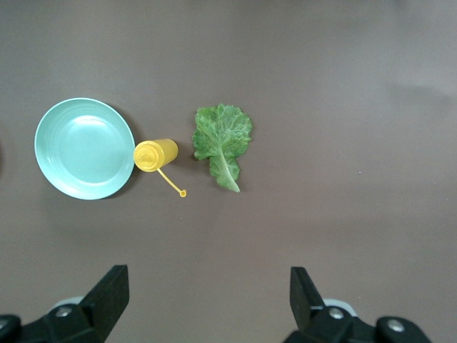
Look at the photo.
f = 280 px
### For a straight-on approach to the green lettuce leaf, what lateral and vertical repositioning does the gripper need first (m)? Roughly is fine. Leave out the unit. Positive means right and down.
[0.00, -0.08]

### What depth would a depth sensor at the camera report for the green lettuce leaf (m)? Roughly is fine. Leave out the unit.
0.53

